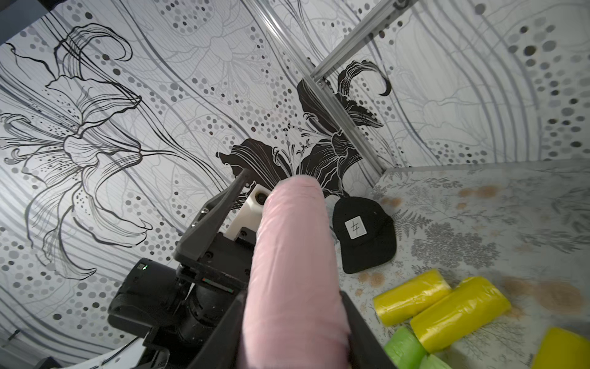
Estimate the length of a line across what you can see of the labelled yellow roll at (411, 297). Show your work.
Actual size ≈ 13.3 cm
Edges: (377, 314), (445, 281)
Size in pixels = √((445 − 377)² + (314 − 281)²) = 76 px
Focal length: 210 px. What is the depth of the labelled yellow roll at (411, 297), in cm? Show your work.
Depth = focal length × actual size ÷ size in pixels = 210 × 13.3 ÷ 76 = 36.8 cm
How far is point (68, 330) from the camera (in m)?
0.518
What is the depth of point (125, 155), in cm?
54.2
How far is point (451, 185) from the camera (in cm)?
53.1
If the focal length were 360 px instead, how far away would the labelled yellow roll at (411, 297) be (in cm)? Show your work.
Depth = focal length × actual size ÷ size in pixels = 360 × 13.3 ÷ 76 = 63.0 cm
